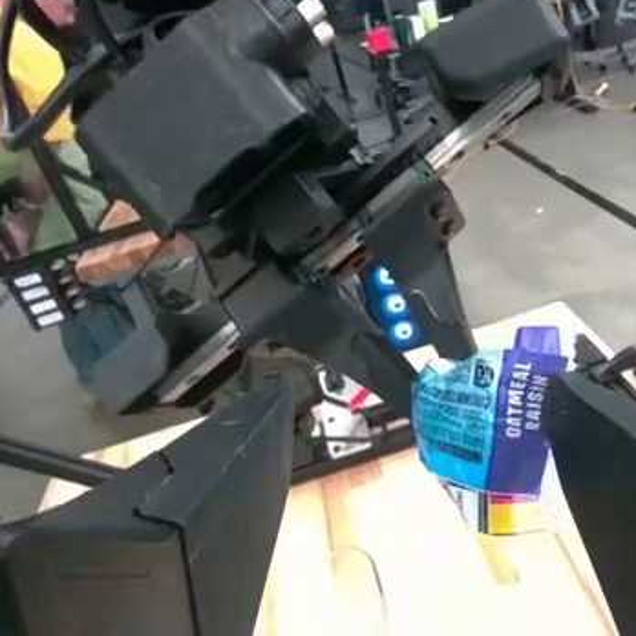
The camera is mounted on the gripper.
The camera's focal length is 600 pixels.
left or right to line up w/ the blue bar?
right
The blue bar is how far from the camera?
around 4.7 inches
